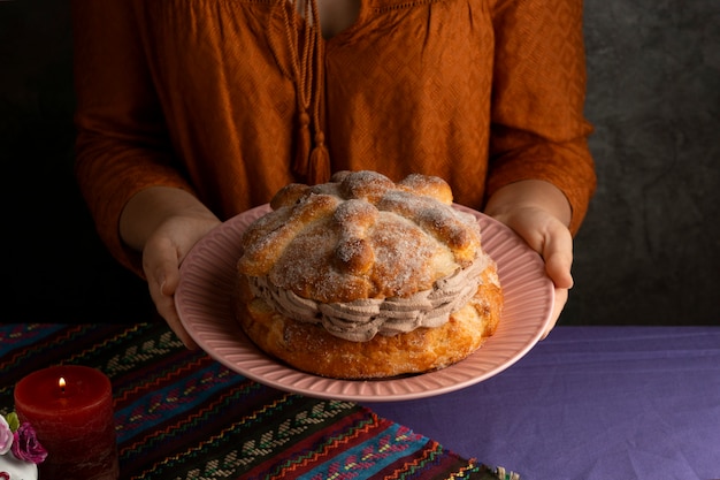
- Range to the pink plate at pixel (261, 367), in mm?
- 847 millimetres or so.
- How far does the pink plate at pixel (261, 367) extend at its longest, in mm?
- Estimated 265 millimetres.
